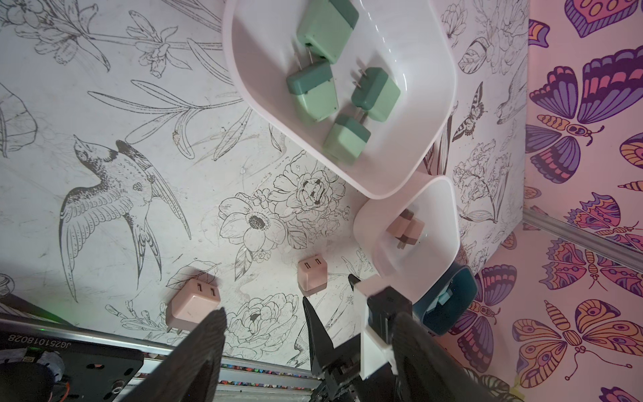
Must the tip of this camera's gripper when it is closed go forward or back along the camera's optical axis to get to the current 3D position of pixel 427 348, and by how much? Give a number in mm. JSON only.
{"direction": "back", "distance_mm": 19}

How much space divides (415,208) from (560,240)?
2.301 ft

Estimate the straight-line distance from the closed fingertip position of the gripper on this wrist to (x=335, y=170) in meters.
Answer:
0.147

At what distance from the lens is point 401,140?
30.1 cm

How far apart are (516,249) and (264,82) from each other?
39.03 inches

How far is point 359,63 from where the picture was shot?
258 millimetres

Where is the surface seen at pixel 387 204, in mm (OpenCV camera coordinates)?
(107, 9, 317)

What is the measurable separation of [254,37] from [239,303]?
299mm

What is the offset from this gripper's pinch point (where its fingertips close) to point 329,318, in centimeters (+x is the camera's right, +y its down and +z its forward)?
(3.5, 17.0, 34.3)

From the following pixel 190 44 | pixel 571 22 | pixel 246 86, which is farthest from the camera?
pixel 571 22

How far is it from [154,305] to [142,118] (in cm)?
19.3

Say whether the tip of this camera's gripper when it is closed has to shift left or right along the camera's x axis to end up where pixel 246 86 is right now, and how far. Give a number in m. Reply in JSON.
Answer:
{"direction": "left", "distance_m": 0.045}

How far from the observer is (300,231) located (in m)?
0.318

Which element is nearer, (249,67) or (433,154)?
(249,67)

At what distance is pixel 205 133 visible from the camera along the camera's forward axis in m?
0.215

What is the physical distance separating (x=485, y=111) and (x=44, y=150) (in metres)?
0.597

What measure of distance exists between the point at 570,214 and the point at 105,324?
111.4 cm

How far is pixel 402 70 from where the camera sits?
28.3cm

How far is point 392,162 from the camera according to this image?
0.297 metres

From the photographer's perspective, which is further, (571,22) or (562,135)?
(562,135)

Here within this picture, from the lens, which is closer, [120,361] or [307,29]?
[307,29]

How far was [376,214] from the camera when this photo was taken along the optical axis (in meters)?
0.320

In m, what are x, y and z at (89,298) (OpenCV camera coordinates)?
(-0.217, 0.093, 0.221)

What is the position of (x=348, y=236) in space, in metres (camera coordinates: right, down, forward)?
(0.061, 0.061, 0.372)

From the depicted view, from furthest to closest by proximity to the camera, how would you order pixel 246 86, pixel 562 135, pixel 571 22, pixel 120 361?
pixel 562 135 > pixel 571 22 > pixel 120 361 > pixel 246 86

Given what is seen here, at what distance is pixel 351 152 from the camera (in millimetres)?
271

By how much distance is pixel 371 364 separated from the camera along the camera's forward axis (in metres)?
0.223
